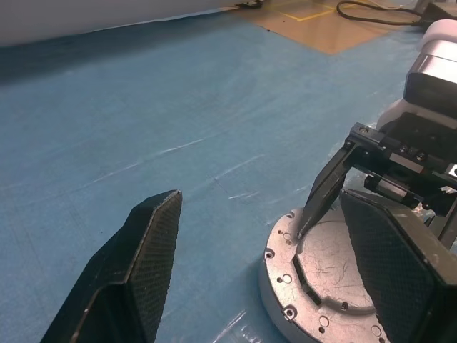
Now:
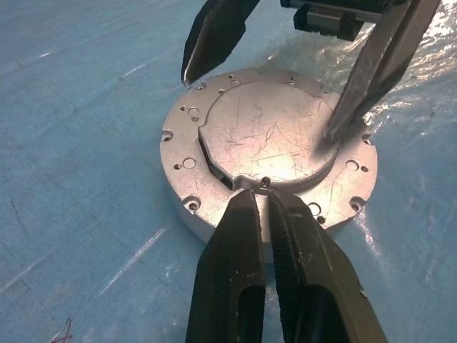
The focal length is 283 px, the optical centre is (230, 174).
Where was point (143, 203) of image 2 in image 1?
[233, 285]
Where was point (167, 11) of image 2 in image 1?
[248, 124]
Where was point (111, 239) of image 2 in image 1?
[210, 310]
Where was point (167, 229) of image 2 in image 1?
[249, 309]
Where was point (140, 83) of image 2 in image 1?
[229, 185]
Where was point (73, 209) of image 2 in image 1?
[184, 282]
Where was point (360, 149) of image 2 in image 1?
hidden
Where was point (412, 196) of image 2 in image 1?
hidden
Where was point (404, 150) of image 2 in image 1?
hidden
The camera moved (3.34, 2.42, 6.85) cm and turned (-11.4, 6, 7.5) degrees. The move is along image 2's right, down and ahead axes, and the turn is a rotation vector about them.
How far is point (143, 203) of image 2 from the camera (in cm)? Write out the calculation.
Same point in image 1: (233, 285)
Lens distortion: small
With the camera's turn undone = (233, 285) rotated by (11.4, -6, -7.5) degrees = (214, 225)
Parallax in x = 214 - 143 = 71 px
Pixels from centre = 214 - 230 = -16 px
Depth = (focal length * move right - pixels from centre * move ahead) / parallax = (283 * 3.34 - (-16) * 6.85) / 71 = (945.22 - (-109.6)) / 71 = 1054.82 / 71 = 14.9 cm
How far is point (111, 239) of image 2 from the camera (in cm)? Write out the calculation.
Same point in image 1: (210, 310)
Lens distortion: small
With the camera's turn undone = (210, 310) rotated by (11.4, -6, -7.5) degrees = (196, 250)
Parallax in x = 196 - 111 = 85 px
Pixels from centre = 196 - 230 = -34 px
Depth = (focal length * move right - pixels from centre * move ahead) / parallax = (283 * 3.34 - (-34) * 6.85) / 85 = (945.22 - (-232.9)) / 85 = 1178.12 / 85 = 13.9 cm
